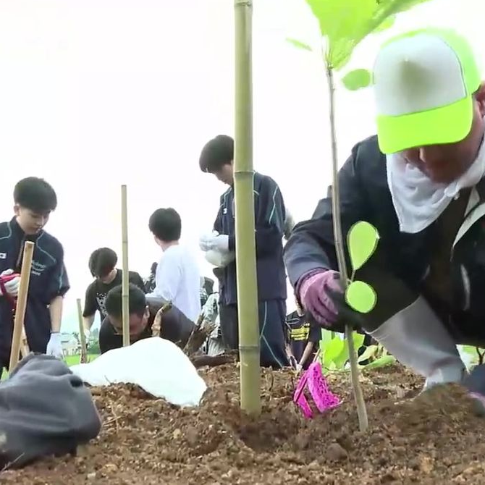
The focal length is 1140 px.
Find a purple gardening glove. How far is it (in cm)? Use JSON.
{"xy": [320, 295], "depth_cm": 209.5}
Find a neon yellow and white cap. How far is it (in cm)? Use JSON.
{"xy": [424, 90], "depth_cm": 195.9}
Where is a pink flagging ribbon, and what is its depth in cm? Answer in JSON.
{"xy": [315, 392], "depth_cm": 220.3}
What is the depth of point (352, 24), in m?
1.843
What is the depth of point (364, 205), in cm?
243.4
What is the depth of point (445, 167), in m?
2.179
